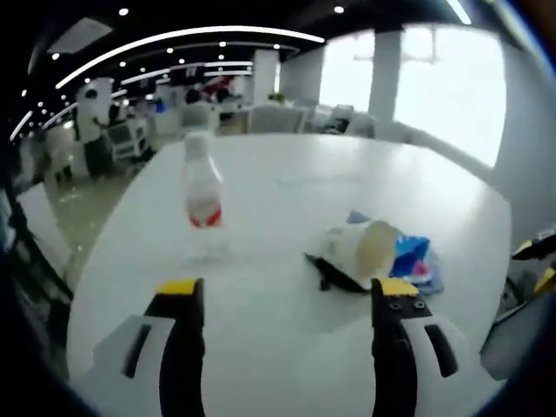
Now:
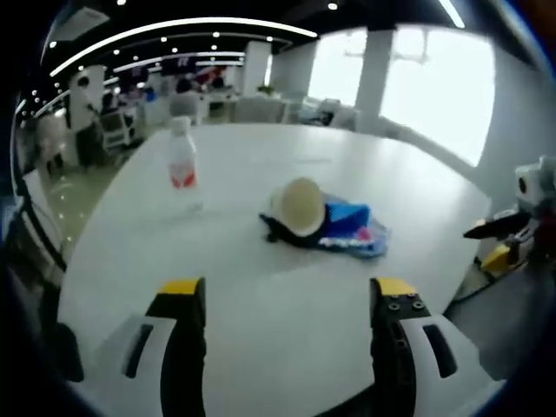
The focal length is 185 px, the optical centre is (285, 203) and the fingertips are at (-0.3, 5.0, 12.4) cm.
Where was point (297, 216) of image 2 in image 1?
[365, 264]
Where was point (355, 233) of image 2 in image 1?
[412, 268]
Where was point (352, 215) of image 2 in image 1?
[412, 251]
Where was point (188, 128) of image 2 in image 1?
[208, 147]
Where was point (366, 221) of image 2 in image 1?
[423, 255]
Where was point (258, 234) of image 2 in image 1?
[309, 282]
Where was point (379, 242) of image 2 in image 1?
[435, 276]
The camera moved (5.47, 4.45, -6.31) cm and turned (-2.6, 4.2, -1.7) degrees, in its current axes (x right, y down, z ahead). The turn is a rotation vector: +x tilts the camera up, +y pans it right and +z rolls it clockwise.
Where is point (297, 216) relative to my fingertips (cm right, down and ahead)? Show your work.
In image 1: (365, 264)
Lens distortion: too large to triangulate
Depth by eye ≈ 24.8 cm
Right of the camera = (x − centre x) × depth / focal length = (297 − 285) × 24.8 / 185 = 1.6 cm
Down from the camera = (y − centre y) × depth / focal length = (216 − 203) × 24.8 / 185 = 1.7 cm
Offset = (right, down, depth) − fingertips = (1.6, 1.7, 24.8) − (-0.3, 5.0, 12.4) = (1.9, -3.3, 12.4) cm
Would the fingertips close on that exact spot? no
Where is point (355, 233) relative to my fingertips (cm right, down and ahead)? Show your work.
In image 1: (412, 268)
Lens distortion: too large to triangulate
Depth by eye ≈ 30.5 cm
Right of the camera ≈ 12.4 cm
Down from the camera ≈ 5.3 cm
Offset = (right, down, depth) − fingertips = (12.4, 5.3, 30.5) − (-0.3, 5.0, 12.4) = (12.7, 0.3, 18.1) cm
Would the fingertips close on that exact spot? no
